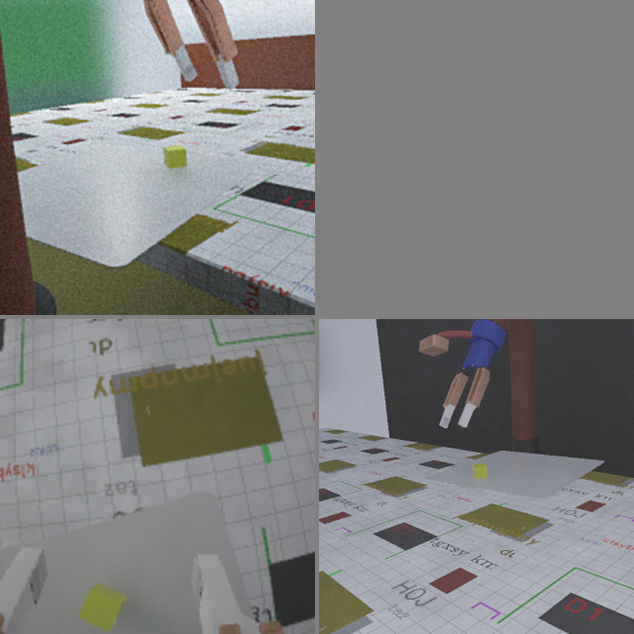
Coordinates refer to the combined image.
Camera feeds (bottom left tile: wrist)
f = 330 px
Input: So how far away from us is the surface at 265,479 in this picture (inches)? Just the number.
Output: 10.2
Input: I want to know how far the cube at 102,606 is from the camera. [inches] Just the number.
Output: 8.9
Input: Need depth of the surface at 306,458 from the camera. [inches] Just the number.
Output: 10.2
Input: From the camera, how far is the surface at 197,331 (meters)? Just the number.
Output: 0.287
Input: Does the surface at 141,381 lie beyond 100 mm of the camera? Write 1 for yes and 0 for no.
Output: 1
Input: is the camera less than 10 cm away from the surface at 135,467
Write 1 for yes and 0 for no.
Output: 0
